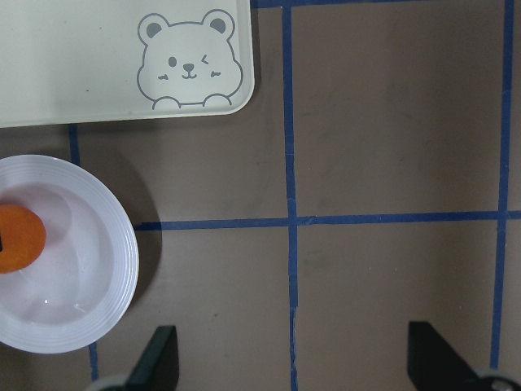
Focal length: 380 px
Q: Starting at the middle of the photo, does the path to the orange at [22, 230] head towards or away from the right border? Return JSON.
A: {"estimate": "away from"}
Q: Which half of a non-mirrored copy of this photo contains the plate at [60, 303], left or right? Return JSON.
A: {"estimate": "left"}
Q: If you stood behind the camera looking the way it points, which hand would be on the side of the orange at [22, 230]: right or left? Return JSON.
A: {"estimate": "left"}
